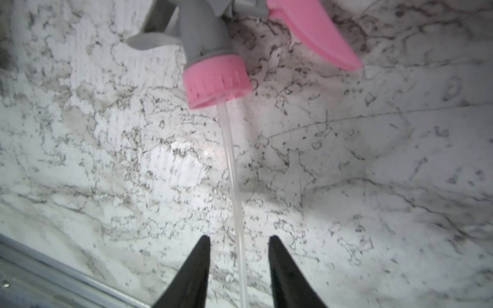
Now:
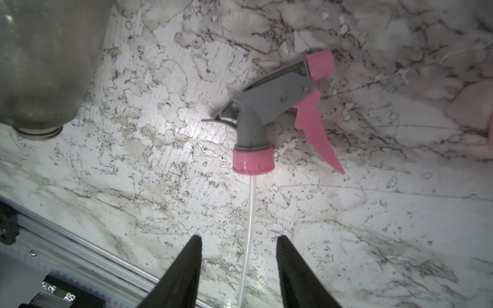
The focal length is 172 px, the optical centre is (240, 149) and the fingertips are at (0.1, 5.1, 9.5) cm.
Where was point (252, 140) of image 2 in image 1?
[204, 43]
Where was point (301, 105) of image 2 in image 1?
out of view
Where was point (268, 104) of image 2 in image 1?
out of view
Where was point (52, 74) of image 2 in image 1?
out of view
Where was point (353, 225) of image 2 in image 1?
[395, 181]
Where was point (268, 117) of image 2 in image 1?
[223, 2]
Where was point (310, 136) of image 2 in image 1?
[296, 14]
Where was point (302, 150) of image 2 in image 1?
[291, 67]
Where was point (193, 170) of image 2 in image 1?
[150, 137]
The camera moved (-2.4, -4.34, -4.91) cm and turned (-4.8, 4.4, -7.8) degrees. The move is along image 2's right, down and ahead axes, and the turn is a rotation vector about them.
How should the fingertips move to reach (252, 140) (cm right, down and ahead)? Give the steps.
In image 1: (204, 43)
Lens distortion: small
Without the rotation = (204, 43) rotated by (4.8, -4.4, 7.8) degrees = (204, 15)
Shift in y = 15 - 140 = -125 px
Pixels from centre = 15 - 149 = -134 px
Depth = (focal length × move down - pixels from centre × move ahead) / shift = (172 × (-4.34) - (-134) × (-4.91)) / (-125) = (-746.48 - 657.94) / (-125) = -1404.42 / (-125) = 11.2 cm
Right of the camera = (x - centre x) × depth / focal length = (252 - 240) × 11.2 / 172 = 0.8 cm
Down from the camera = (y - centre y) × depth / focal length = (140 - 149) × 11.2 / 172 = -0.6 cm
From the fingertips = (right, down, depth) - fingertips = (0.8, -0.6, 11.2) - (0.1, 5.1, 9.5) = (0.7, -5.7, 1.7) cm
Would the fingertips close on that exact spot? no
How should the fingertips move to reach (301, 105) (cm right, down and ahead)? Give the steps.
In image 1: out of view, so can't triangulate
Estimated depth ≈ 10.8 cm
Right of the camera ≈ 3.8 cm
Down from the camera ≈ -2.6 cm
From the fingertips = (right, down, depth) - fingertips = (3.8, -2.6, 10.8) - (0.1, 5.1, 9.5) = (3.7, -7.7, 1.3) cm
Would the fingertips close on that exact spot? no
